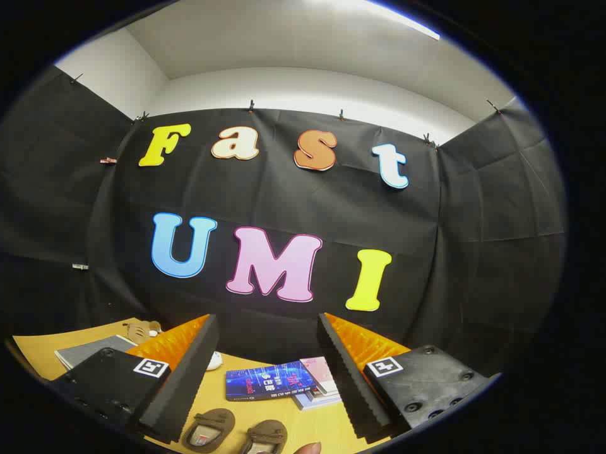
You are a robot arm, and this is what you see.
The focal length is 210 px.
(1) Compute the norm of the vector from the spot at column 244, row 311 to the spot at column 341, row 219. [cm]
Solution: 60.8
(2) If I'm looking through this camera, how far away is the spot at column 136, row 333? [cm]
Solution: 50.6
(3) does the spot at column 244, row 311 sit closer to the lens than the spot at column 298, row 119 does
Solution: Yes.
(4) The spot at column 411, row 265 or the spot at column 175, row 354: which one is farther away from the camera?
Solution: spot at column 411, row 265
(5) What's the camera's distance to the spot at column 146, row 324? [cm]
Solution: 61.3
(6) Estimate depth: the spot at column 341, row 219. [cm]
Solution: 87.5
